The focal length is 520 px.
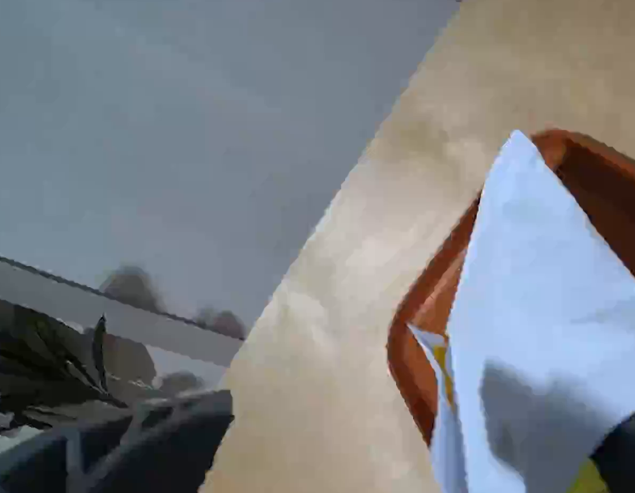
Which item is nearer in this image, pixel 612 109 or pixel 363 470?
pixel 612 109

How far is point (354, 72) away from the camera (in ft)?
4.53

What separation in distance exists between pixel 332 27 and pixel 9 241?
111.2 centimetres

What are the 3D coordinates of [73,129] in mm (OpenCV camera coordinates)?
(-674, -319, 1455)

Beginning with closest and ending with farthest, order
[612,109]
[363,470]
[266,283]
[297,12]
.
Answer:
[612,109]
[363,470]
[297,12]
[266,283]

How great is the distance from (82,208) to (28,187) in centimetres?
15.5

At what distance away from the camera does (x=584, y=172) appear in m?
0.24

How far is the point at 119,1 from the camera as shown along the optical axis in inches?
47.16

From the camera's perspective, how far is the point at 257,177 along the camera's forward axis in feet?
5.35

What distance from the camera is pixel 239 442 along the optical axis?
48.0 centimetres

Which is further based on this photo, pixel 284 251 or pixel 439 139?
pixel 284 251

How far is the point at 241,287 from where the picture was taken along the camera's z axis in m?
1.79

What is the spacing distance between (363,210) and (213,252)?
133.5cm

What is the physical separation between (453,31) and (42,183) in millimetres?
1403

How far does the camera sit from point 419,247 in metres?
0.35

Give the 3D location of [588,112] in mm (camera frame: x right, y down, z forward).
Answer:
(145, -74, 260)

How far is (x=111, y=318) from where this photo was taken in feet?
5.27

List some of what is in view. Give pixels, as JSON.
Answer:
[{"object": "creased white envelope", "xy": [538, 320]}]
